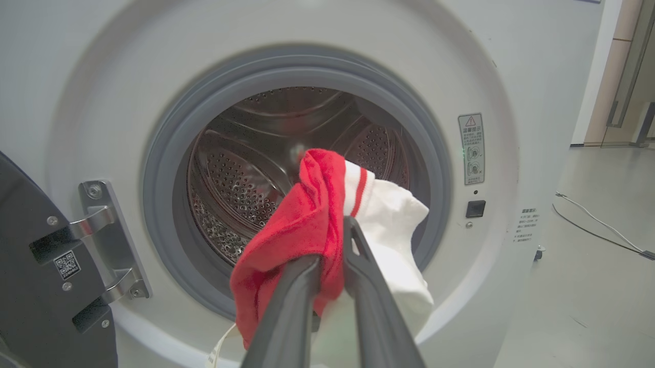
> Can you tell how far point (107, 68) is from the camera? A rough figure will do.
approximately 7 in
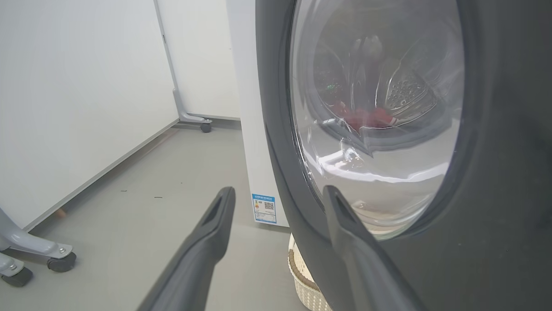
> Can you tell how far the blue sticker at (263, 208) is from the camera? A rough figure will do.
approximately 23 in
